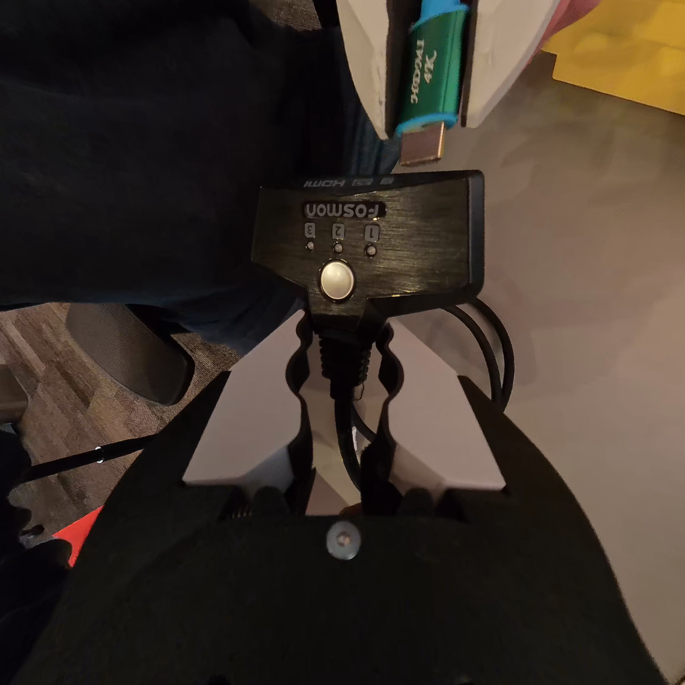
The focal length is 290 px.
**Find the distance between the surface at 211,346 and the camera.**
130.8cm.

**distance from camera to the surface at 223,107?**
23.1cm.

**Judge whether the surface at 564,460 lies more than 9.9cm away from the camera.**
Yes.

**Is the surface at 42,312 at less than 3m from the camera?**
Yes.

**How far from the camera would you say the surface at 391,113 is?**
9.3cm.

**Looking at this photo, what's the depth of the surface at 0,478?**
22.9cm.

